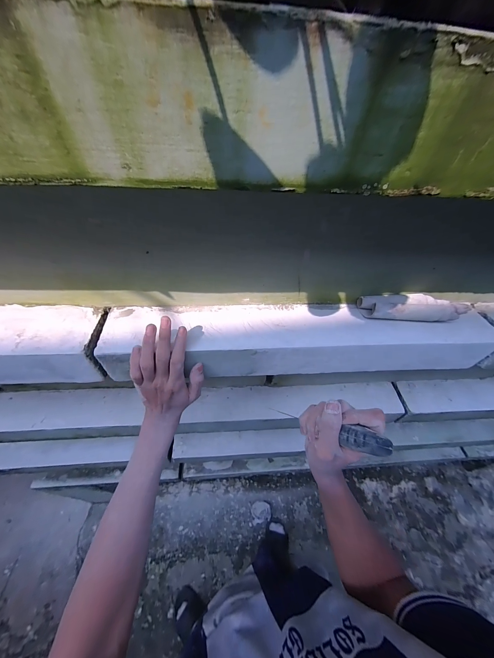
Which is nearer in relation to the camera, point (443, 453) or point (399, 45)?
point (399, 45)

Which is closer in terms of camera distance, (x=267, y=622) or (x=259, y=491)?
(x=267, y=622)

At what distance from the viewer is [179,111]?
0.435 ft

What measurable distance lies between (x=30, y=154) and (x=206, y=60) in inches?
4.62

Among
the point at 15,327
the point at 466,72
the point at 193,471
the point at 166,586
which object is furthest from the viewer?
the point at 166,586

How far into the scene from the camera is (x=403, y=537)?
1215 millimetres

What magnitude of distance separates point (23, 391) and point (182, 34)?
2.345ft

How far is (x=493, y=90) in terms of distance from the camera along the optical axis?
0.13 metres

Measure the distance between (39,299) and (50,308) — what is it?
0.77 inches

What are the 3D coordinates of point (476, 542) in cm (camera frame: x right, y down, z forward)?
(117.1, 109.1, 120.0)

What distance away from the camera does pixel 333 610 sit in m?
0.30

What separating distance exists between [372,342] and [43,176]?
0.39m

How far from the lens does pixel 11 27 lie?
0.11 metres

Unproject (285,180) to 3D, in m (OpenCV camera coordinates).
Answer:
(0.026, -0.103, 0.163)

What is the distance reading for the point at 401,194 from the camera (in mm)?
175

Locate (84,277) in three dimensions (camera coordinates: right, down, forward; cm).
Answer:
(-22.3, -7.1, 32.2)

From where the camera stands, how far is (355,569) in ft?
1.06

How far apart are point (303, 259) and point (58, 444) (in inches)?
34.32

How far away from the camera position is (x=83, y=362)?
1.059 ft

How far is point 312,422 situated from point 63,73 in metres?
0.35

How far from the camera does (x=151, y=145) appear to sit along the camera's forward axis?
0.471 ft

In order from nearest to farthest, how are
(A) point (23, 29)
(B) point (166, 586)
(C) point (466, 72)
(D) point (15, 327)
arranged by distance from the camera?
(A) point (23, 29), (C) point (466, 72), (D) point (15, 327), (B) point (166, 586)

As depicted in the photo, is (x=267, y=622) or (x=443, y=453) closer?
(x=267, y=622)
